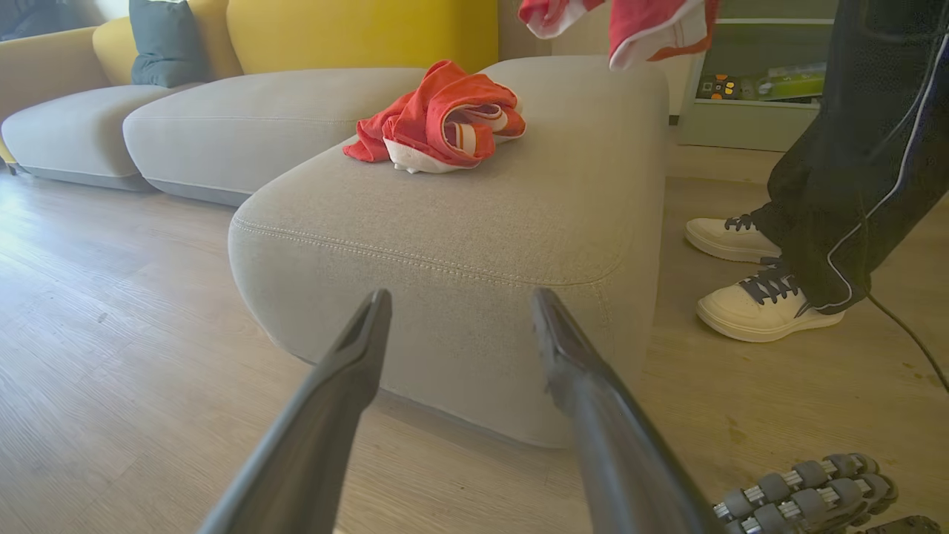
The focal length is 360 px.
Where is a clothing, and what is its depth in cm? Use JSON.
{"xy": [436, 132], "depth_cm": 40.2}
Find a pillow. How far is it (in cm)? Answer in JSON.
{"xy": [169, 65], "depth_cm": 139.9}
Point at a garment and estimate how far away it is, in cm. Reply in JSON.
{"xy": [851, 201], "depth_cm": 48.0}
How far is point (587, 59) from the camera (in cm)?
96.3
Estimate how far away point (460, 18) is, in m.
1.05
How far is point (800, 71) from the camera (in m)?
1.08
